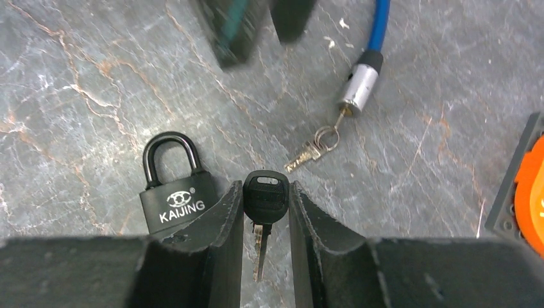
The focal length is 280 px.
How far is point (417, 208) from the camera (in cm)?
24.5
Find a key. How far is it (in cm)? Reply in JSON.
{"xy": [272, 200], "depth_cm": 14.7}
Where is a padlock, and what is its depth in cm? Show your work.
Position in the image: (178, 200)
Edge pixels: (145, 187), (203, 168)
Size in the image = sqrt((203 - 145)^2 + (187 - 168)^2) = 61 px
Actual size ≈ 4.4 cm
Distance from the camera = focal length * actual size / size in the image = 280 * 4.4 / 61 = 20.2 cm
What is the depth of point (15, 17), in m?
0.23
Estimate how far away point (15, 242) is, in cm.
3.4
